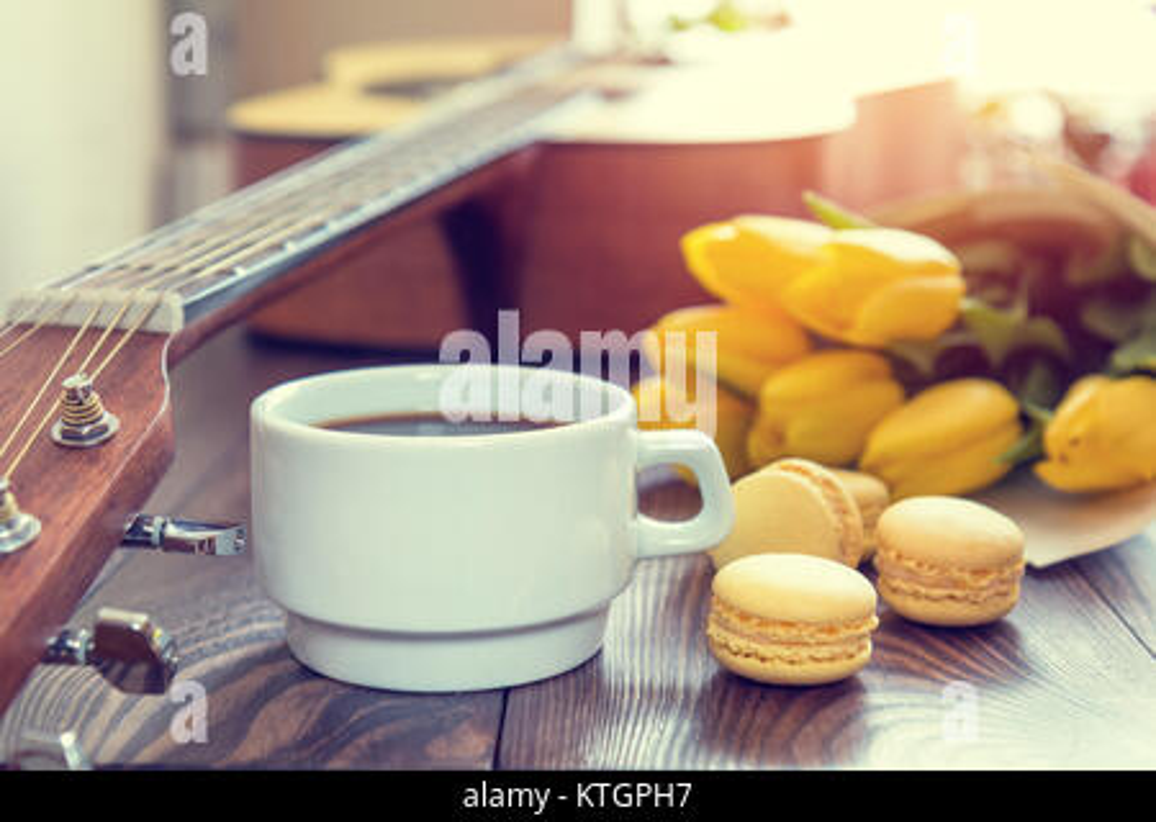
Give the depth of the white coffee cup relative to the camera.
A: 47 cm
B: 26 cm
A
What is the true length of the white coffee cup, not its size in pixels?
A: 5 cm
B: 10 cm
C: 21 cm
B
The white coffee cup — how wide is it in reality?
A: 11 cm
B: 7 cm
B
In this image, is the tuning peg at x=119, y=651 narrower than 2.8 cm?
A: Yes
B: No
A
